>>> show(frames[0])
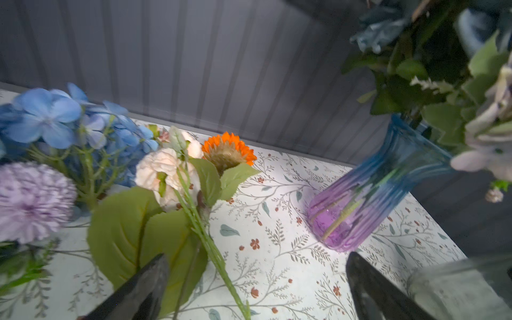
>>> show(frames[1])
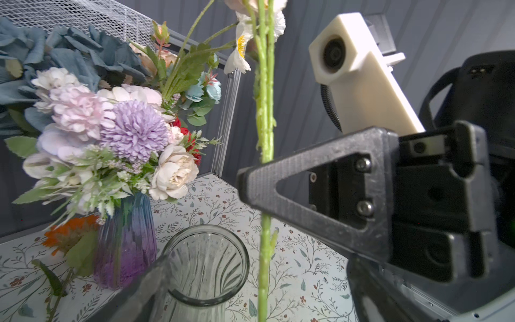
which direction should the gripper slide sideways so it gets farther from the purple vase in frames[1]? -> right
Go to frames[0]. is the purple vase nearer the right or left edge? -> right
